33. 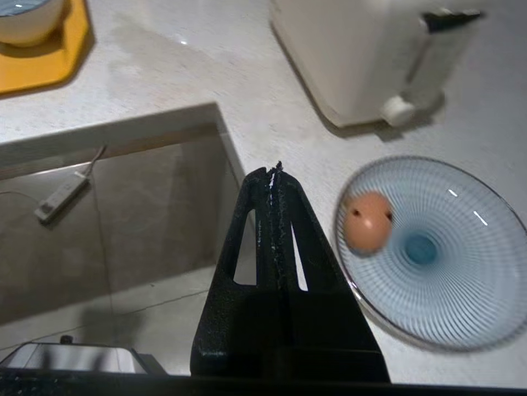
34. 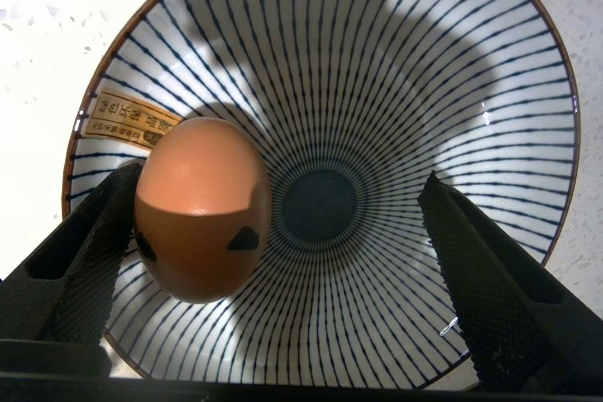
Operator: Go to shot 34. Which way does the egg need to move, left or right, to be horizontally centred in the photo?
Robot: right
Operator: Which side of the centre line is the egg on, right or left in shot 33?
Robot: right
